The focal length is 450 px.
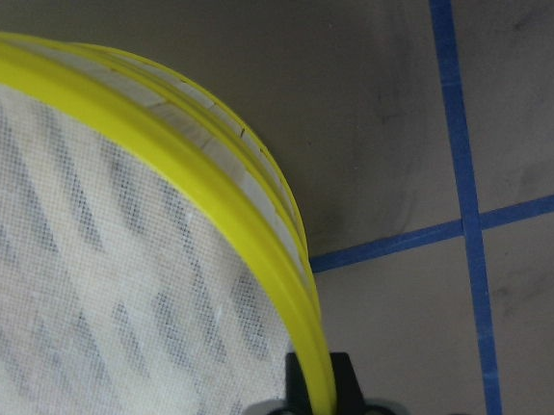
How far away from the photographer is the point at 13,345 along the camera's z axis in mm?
196

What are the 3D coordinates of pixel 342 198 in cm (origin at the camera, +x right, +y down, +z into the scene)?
(3.5, -0.5, 23.5)

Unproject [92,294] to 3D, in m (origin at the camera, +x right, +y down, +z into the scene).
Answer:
(-0.077, 0.037, 0.189)

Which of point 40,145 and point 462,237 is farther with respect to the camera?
point 462,237

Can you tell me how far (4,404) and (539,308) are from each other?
0.283m

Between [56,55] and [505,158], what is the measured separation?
0.210 meters

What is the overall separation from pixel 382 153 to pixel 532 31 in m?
0.091

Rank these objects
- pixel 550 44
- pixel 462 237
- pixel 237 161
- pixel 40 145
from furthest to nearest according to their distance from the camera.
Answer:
pixel 462 237, pixel 550 44, pixel 40 145, pixel 237 161

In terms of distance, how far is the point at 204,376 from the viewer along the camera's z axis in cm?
19.1

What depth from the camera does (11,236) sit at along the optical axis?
0.587 ft

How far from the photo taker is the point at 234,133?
0.563 feet

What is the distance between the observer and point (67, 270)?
0.185 meters

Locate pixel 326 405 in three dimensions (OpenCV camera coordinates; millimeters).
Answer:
(14, 58, 130)

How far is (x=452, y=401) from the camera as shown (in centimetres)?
27.6

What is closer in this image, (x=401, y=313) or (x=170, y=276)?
(x=170, y=276)

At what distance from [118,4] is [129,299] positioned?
13.3 cm

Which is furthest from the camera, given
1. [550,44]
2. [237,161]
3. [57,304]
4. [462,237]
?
[462,237]

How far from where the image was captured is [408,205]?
237mm

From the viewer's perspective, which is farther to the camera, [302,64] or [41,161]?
[302,64]

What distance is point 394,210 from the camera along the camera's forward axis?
0.237m

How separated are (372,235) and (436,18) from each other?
11.2 cm

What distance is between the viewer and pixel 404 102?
220 millimetres

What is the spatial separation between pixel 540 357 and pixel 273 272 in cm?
23.0
